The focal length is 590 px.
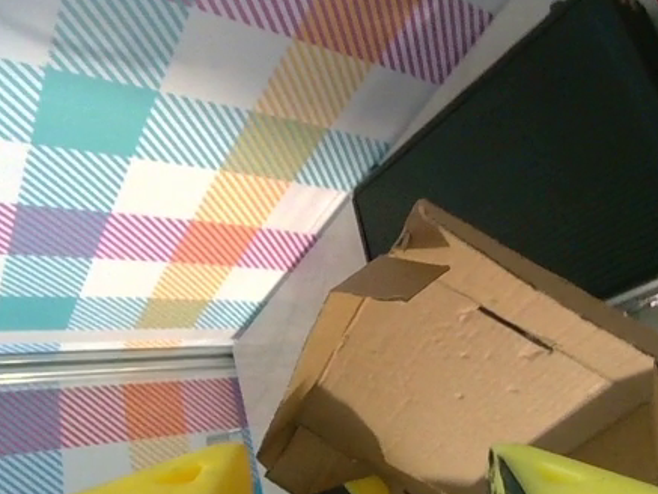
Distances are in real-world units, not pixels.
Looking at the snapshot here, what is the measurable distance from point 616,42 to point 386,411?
0.267 metres

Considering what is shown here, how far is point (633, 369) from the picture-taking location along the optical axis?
0.265m

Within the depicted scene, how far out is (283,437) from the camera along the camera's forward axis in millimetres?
371

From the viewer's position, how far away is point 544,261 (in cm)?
39.2

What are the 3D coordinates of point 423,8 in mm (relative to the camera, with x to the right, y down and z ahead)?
(82, -206, 508)

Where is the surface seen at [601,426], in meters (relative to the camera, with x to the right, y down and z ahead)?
(0.139, 0.092, 0.293)

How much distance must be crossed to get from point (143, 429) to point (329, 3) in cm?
67.2

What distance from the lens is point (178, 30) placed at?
1.541ft

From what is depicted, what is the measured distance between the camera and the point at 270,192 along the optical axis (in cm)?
67.2

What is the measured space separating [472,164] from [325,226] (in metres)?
0.319

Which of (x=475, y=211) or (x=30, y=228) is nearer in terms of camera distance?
(x=475, y=211)

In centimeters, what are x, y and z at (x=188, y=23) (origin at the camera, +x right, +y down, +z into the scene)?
(-10.9, -17.5, 46.7)

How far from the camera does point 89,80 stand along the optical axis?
0.488 metres

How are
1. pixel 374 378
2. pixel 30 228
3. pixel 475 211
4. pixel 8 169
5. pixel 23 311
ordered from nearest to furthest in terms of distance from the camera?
pixel 374 378, pixel 475 211, pixel 8 169, pixel 30 228, pixel 23 311

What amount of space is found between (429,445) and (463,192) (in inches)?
7.86

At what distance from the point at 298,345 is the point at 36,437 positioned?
37.5 centimetres

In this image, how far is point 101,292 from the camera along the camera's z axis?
75.9 cm

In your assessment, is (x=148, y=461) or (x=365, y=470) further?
(x=148, y=461)

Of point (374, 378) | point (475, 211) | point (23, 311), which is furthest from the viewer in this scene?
point (23, 311)

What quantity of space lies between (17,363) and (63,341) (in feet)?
0.223

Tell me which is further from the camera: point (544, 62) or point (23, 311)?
point (23, 311)

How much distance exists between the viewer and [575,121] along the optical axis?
14.87 inches

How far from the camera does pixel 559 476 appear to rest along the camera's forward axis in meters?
0.076
